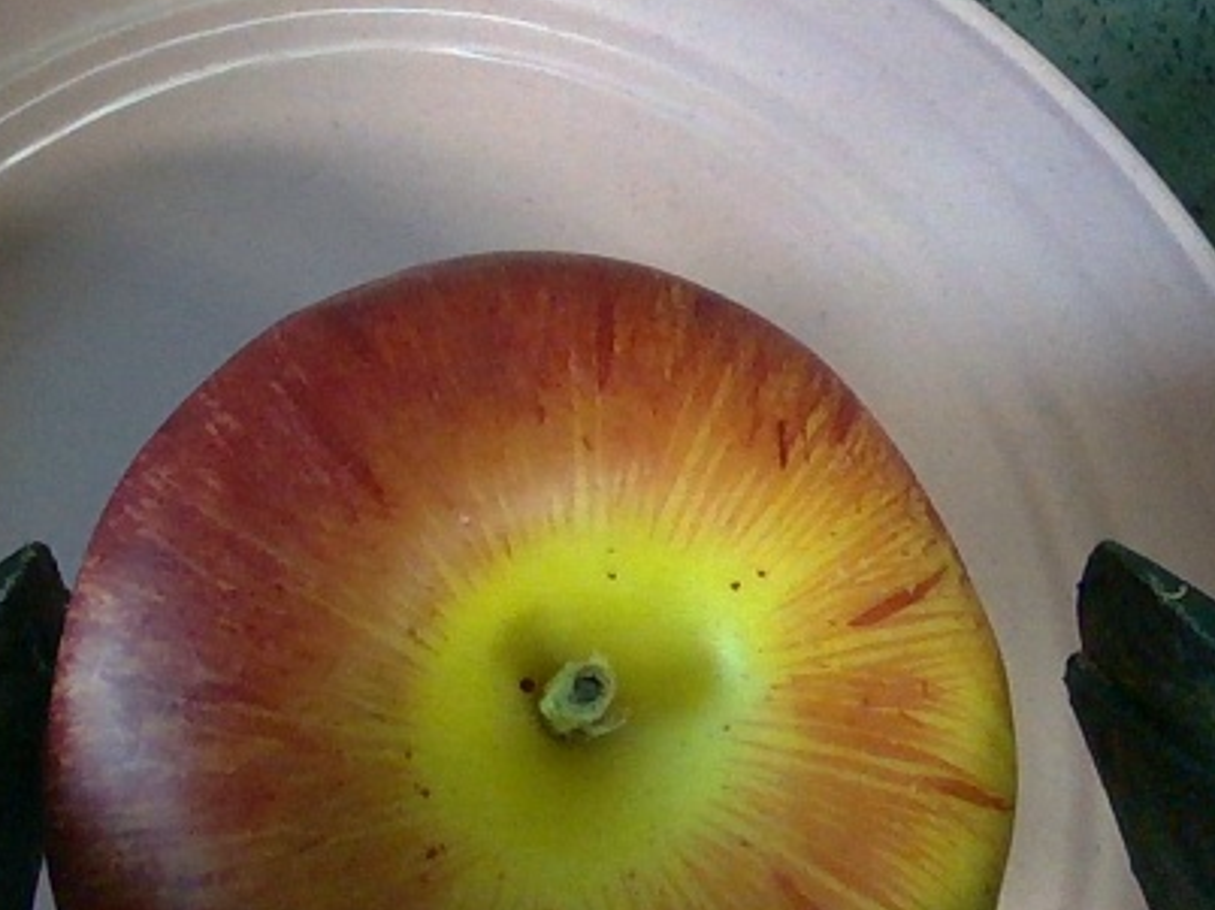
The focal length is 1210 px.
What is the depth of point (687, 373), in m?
0.085
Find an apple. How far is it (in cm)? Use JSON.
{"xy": [536, 660], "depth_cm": 7.8}
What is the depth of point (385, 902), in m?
0.072
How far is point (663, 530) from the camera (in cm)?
8.1
